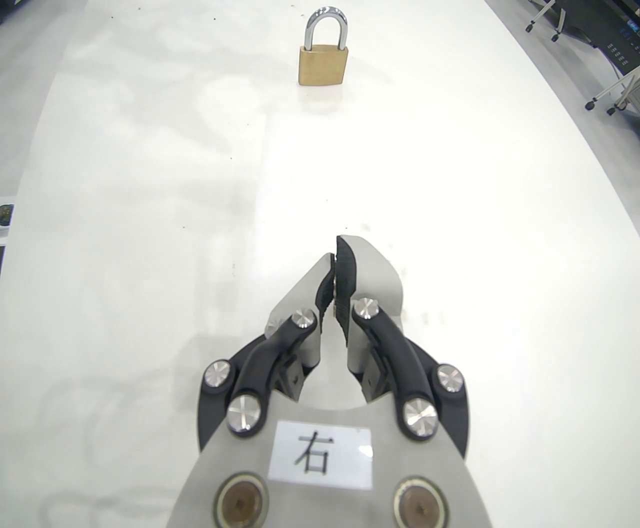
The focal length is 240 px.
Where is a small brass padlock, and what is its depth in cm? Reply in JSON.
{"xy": [323, 60], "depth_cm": 21.7}
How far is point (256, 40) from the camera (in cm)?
25.3
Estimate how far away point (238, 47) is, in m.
0.245
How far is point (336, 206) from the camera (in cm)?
19.2
